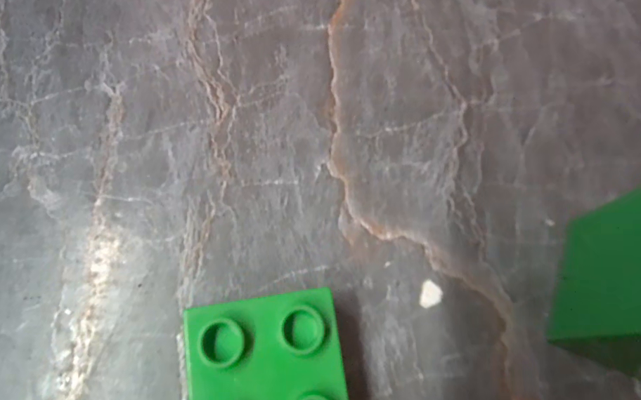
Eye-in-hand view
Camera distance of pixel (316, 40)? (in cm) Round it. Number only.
14

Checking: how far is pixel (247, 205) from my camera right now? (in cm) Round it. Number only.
12

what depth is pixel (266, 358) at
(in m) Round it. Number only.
0.10

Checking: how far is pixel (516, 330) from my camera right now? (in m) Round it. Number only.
0.12

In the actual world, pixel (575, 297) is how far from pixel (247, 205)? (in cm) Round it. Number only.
8

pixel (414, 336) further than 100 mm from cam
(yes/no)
yes

